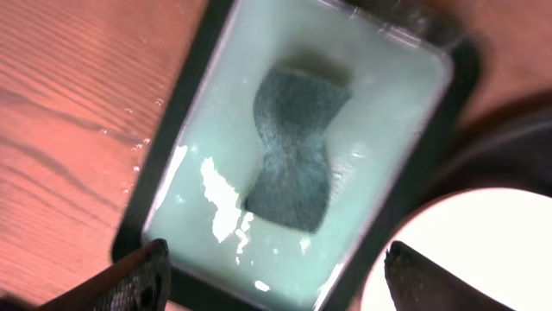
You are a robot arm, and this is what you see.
[INFO] the black tray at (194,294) left/right of gripper: Left.
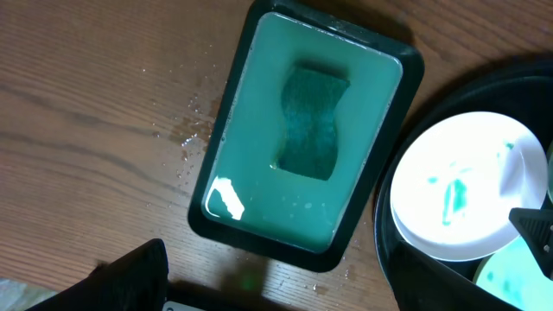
[INFO] the white plate at (471,174) left/right of gripper: Right.
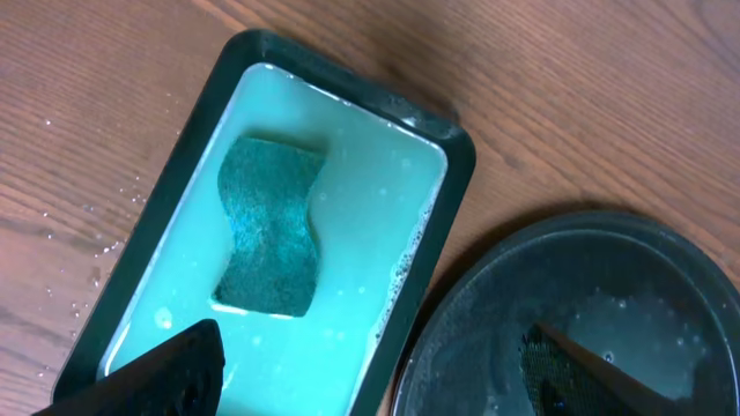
[INFO] the dark green sponge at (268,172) left/right of gripper: Left.
